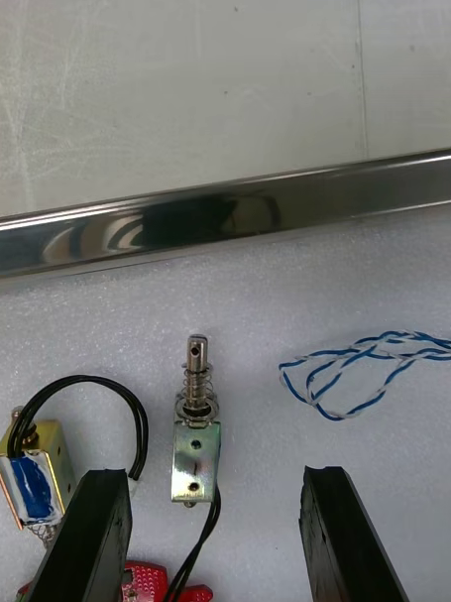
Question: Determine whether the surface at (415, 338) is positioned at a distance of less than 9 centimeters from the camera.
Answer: no

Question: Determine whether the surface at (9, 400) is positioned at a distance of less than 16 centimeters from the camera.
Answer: yes

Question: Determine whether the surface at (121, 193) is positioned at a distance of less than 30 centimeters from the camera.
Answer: yes

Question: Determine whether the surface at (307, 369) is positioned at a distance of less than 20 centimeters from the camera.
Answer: yes

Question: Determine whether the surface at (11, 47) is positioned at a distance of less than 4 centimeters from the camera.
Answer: no

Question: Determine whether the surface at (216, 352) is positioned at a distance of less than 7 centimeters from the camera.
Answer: no

